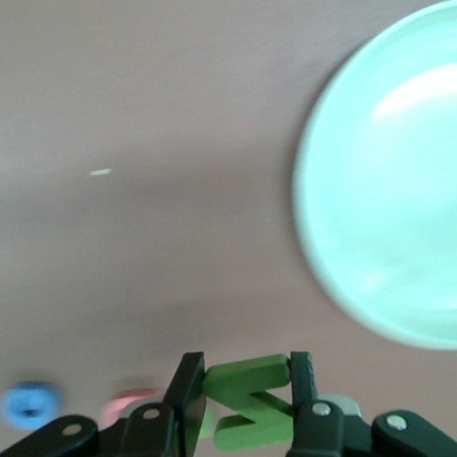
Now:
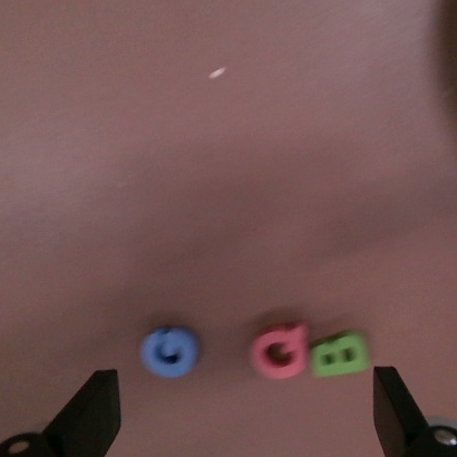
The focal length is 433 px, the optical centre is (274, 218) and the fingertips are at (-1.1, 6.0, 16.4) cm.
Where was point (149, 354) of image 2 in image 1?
[5, 408]
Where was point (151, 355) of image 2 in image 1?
[7, 408]
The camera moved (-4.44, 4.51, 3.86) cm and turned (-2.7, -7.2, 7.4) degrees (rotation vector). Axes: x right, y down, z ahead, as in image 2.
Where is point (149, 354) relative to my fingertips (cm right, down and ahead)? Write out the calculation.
In image 1: (5, 408)
Lens distortion: small
With the camera's turn undone = (5, 408) rotated by (2.7, 7.2, -7.4) degrees = (102, 400)
Parallax in x = 102 − 149 = -47 px
Pixels from centre = 102 − 274 = -172 px
Depth = (focal length × move right − pixels from centre × move ahead) ÷ parallax = (433 × (-4.44) − (-172) × 3.86) ÷ (-47) = (-1922.52 − (-663.92)) ÷ (-47) = -1258.6 ÷ (-47) = 26.8 cm
Right of the camera = (x − centre x) × depth ÷ focal length = (149 − 274) × 26.8 ÷ 433 = -7.7 cm
Down from the camera = (y − centre y) × depth ÷ focal length = (354 − 218) × 26.8 ÷ 433 = 8.4 cm
From the fingertips = (right, down, depth) − fingertips = (-7.7, 8.4, 26.8) − (-1.1, 6.0, 16.4) = (-6.6, 2.4, 10.4) cm
Between the fingers? no
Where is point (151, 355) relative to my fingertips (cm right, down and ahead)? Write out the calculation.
In image 1: (7, 408)
Lens distortion: small
With the camera's turn undone = (7, 408) rotated by (2.7, 7.2, -7.4) degrees = (104, 400)
Parallax in x = 104 − 151 = -47 px
Pixels from centre = 104 − 274 = -170 px
Depth = (focal length × move right − pixels from centre × move ahead) ÷ parallax = (433 × (-4.44) − (-170) × 3.86) ÷ (-47) = (-1922.52 − (-656.2)) ÷ (-47) = -1266.32 ÷ (-47) = 26.9 cm
Right of the camera = (x − centre x) × depth ÷ focal length = (151 − 274) × 26.9 ÷ 433 = -7.6 cm
Down from the camera = (y − centre y) × depth ÷ focal length = (355 − 218) × 26.9 ÷ 433 = 8.5 cm
From the fingertips = (right, down, depth) − fingertips = (-7.6, 8.5, 26.9) − (-1.1, 6.0, 16.4) = (-6.5, 2.5, 10.5) cm
Between the fingers? no
